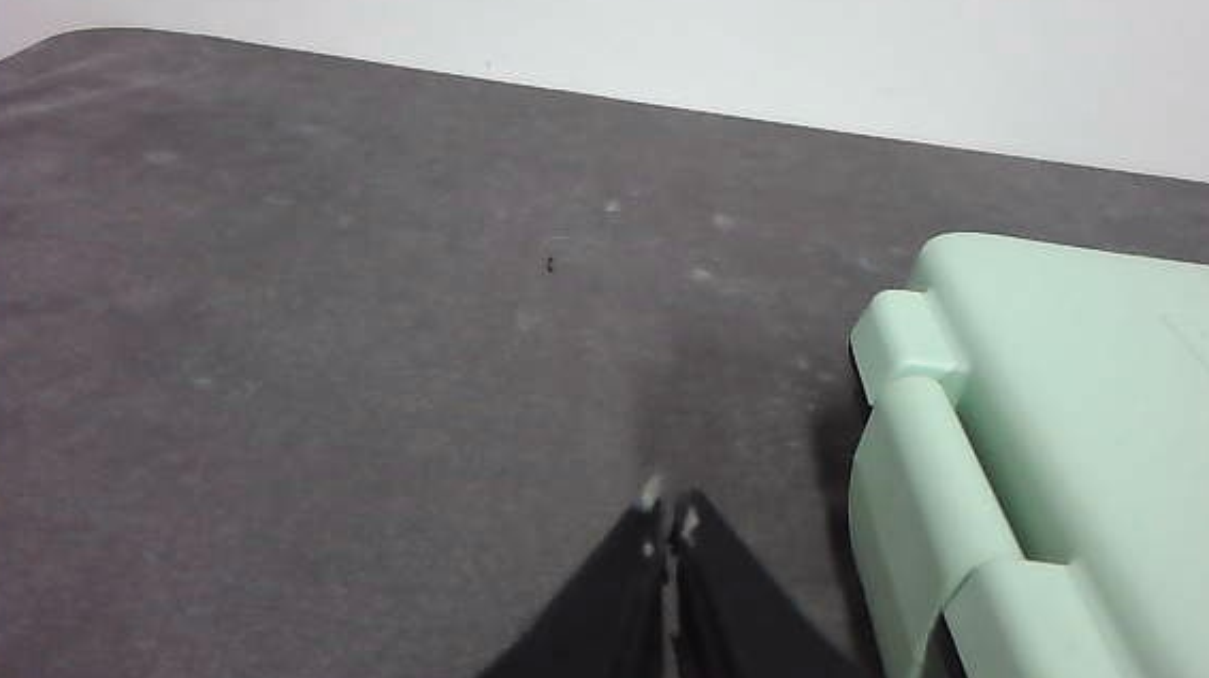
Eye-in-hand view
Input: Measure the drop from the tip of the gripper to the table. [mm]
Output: ~136 millimeters.
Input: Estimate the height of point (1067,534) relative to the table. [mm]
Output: ~81 millimeters.
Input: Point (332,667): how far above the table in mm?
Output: ~0 millimeters.
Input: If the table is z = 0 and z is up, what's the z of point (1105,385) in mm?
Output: ~88 millimeters.
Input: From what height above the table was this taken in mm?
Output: ~221 millimeters.
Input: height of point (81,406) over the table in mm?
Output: ~0 millimeters.
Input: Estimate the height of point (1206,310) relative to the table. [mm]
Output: ~89 millimeters.
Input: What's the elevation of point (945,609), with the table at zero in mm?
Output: ~58 millimeters.
